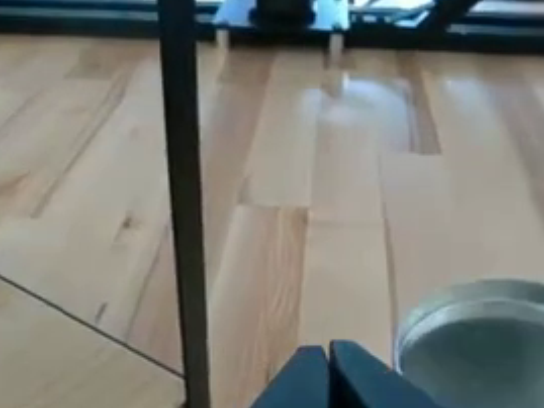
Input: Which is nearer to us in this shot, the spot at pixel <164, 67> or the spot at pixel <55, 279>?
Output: Going with the spot at pixel <164, 67>.
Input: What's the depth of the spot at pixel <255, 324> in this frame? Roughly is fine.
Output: The spot at pixel <255, 324> sits about 31cm away.
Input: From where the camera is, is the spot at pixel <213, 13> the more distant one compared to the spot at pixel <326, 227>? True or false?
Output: true
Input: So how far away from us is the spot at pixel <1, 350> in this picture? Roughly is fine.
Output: The spot at pixel <1, 350> sits about 23cm away.
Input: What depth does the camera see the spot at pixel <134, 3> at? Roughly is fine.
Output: Looks like 70cm.
